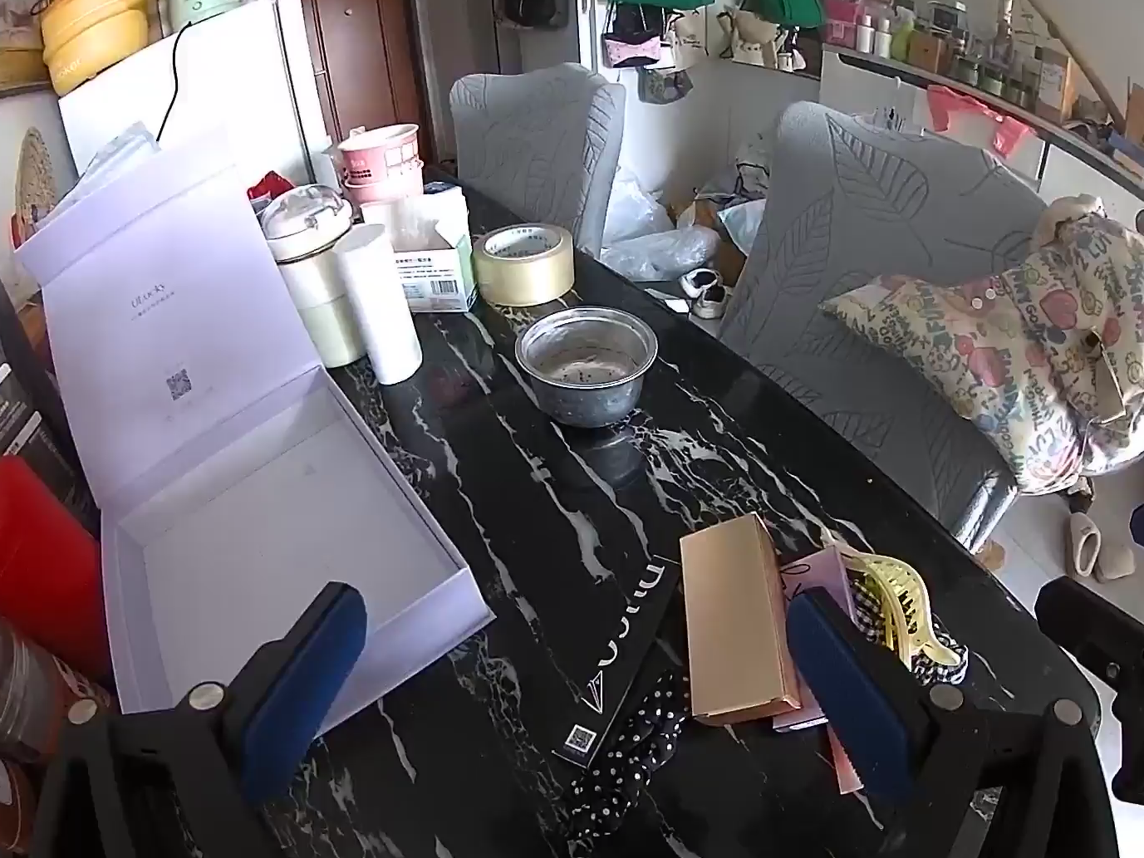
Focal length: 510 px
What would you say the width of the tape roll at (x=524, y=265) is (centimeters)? 9.8cm
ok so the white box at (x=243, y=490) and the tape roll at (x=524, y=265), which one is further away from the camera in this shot the tape roll
